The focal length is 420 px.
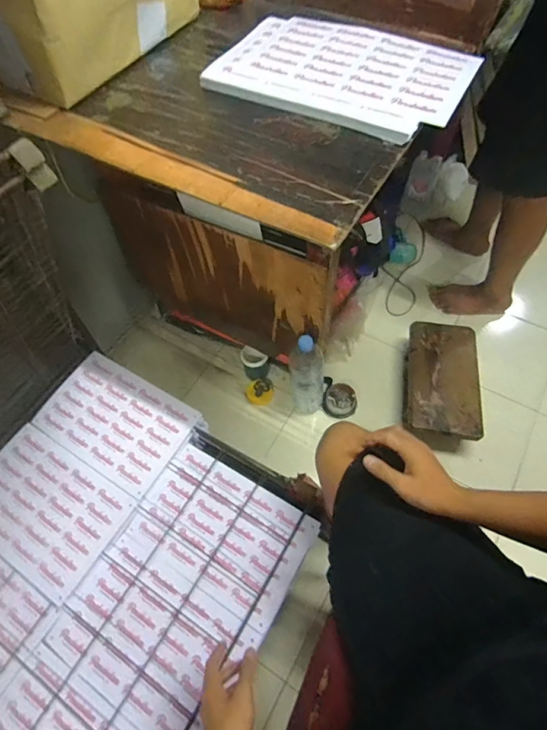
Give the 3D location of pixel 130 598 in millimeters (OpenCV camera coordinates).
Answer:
(-264, 430, 781)

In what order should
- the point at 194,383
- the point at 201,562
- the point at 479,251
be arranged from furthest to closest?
the point at 479,251
the point at 194,383
the point at 201,562

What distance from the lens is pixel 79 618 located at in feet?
2.49

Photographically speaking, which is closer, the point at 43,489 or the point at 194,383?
the point at 43,489

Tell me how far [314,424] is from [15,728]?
896 mm

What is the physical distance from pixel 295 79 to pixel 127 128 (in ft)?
0.84

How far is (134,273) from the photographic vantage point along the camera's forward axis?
122.4 centimetres

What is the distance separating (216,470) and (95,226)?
707mm

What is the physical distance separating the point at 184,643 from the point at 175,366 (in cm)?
76.0

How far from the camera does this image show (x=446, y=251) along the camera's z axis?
4.920ft

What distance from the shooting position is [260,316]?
3.552 ft

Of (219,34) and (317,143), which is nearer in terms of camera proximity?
(317,143)

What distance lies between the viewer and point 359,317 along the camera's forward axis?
1337 millimetres

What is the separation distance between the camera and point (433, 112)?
1.860 ft

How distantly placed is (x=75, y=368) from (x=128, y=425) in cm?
22.4

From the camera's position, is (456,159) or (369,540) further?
(456,159)

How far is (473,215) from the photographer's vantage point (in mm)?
1349

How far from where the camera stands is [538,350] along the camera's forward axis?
1288 mm

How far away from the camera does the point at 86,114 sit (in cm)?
63.6

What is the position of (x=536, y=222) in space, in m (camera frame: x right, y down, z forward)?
(0.702, -0.381, 1.132)

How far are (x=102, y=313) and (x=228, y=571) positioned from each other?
2.749 ft

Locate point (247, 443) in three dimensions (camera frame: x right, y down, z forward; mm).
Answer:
(-73, 217, 1176)

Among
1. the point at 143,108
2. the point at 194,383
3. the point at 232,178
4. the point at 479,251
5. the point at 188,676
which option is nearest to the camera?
the point at 232,178
